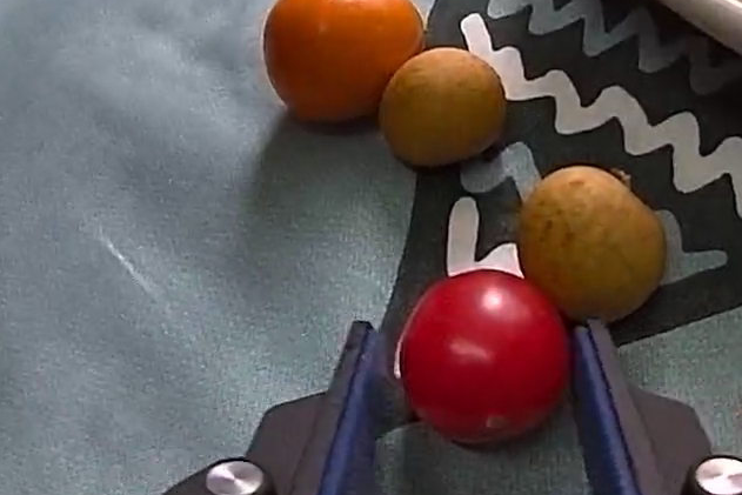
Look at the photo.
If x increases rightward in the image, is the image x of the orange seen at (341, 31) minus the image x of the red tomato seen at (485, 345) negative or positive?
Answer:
negative
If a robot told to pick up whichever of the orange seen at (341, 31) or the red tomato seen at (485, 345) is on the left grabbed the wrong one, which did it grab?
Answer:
the red tomato
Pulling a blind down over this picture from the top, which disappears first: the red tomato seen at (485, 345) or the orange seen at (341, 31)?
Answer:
the orange
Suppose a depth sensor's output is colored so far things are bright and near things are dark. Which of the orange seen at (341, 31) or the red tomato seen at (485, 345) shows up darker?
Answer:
the red tomato
